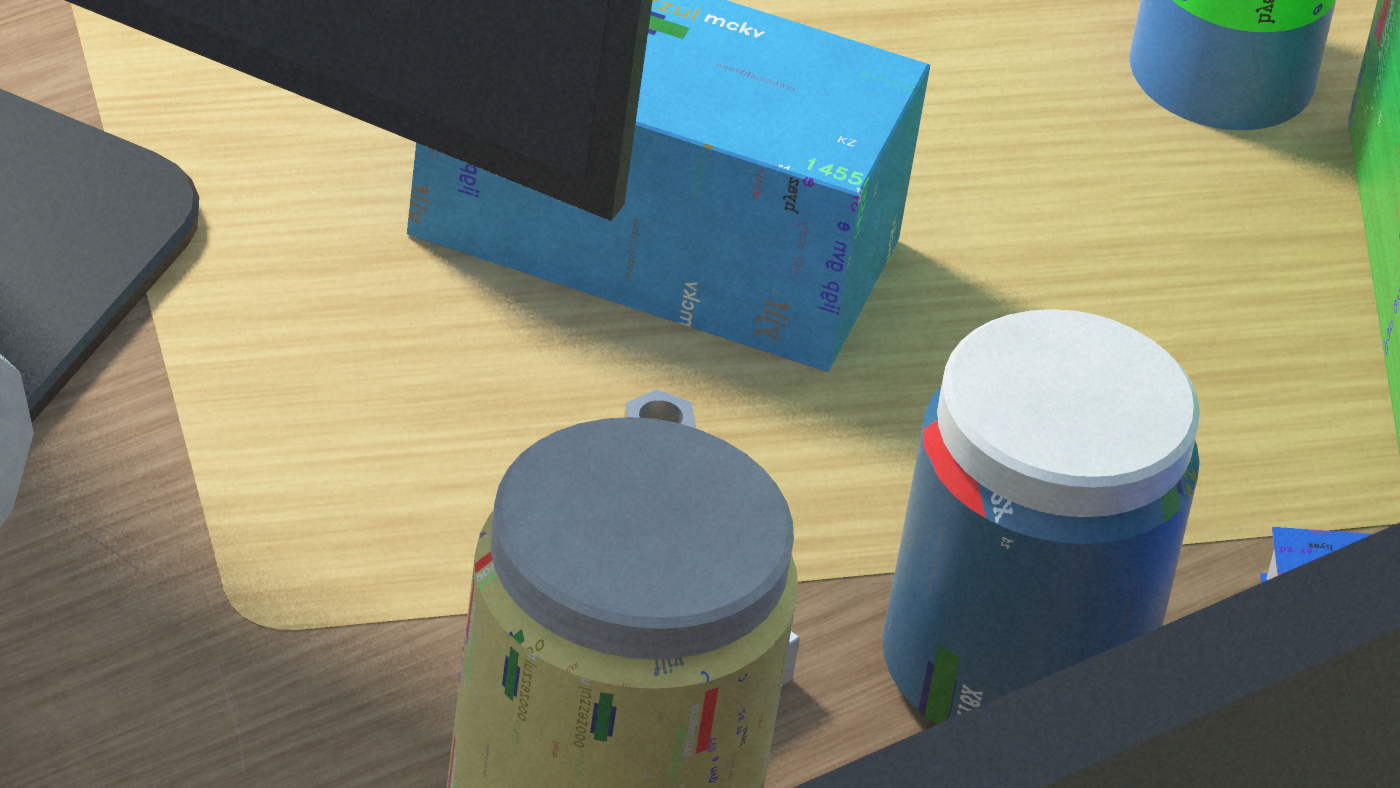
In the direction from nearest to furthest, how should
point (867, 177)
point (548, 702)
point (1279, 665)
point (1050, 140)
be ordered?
point (1279, 665), point (548, 702), point (867, 177), point (1050, 140)

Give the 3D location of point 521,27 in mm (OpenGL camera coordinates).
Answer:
(-47, 96, -1508)

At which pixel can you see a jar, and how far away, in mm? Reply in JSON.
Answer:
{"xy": [626, 615], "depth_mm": 1429}

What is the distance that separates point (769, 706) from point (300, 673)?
0.170 m

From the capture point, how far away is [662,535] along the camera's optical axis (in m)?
1.451

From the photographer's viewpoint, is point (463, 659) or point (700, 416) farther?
point (700, 416)

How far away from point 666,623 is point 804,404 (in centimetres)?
27.0

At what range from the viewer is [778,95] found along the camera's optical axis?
168.3 centimetres

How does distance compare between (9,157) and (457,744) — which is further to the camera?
(9,157)

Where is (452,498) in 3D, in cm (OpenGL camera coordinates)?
(-7.1, -3.0, -164.5)

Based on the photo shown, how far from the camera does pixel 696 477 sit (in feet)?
4.816

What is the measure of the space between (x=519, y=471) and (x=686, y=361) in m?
0.242

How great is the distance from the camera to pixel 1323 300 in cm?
175.1

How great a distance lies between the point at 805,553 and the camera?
1645mm

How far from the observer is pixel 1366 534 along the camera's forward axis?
5.409 feet

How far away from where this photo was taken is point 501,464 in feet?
5.438

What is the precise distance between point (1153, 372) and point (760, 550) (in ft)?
0.519

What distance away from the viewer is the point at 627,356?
5.569 ft
